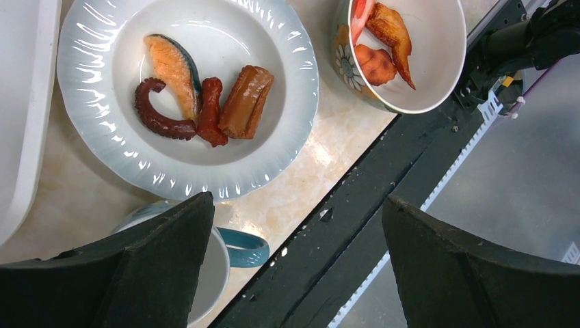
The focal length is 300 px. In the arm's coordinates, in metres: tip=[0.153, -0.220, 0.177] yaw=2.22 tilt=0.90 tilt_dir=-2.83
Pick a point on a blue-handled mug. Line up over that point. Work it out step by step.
Blue-handled mug: at (246, 255)
Spot straight below the gripper: (240, 179)
Error right in the picture ~ -0.005 m, ignoring height (the point only appears right of the landing spot because of the viewpoint)
Error up in the picture ~ -0.054 m
Picture right, in the arm's axes = (cos(yaw), sin(yaw)) = (cos(2.22), sin(2.22)) = (-0.605, 0.797)
Picture up, in the arm's axes = (-sin(yaw), cos(yaw)) = (-0.797, -0.605)
Move = error right * picture right + error up * picture up = -0.005 * (-0.605, 0.797) + (-0.054) * (-0.797, -0.605) = (0.046, 0.029) m
New position = tip + move = (0.153, -0.220) + (0.046, 0.029) = (0.199, -0.191) m
Distance to move = sqrt(0.046**2 + 0.029**2) = 0.054 m
Already lined up (within 0.02 m)? 0.054 >= 0.02, so no
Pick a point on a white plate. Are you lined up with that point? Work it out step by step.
White plate: at (234, 33)
Spot straight below the gripper: (240, 179)
Error right in the picture ~ 0.000 m
Error up in the picture ~ 0.138 m
Picture right, in the arm's axes = (cos(yaw), sin(yaw)) = (cos(2.22), sin(2.22)) = (-0.605, 0.797)
Picture up, in the arm's axes = (-sin(yaw), cos(yaw)) = (-0.797, -0.605)
Move = error right * picture right + error up * picture up = 0.000 * (-0.605, 0.797) + 0.138 * (-0.797, -0.605) = (-0.110, -0.083) m
New position = tip + move = (0.153, -0.220) + (-0.110, -0.083) = (0.043, -0.303) m
Distance to move = sqrt((-0.110)**2 + (-0.083)**2) = 0.138 m
Lined up (within 0.02 m)? 0.138 >= 0.02, so no
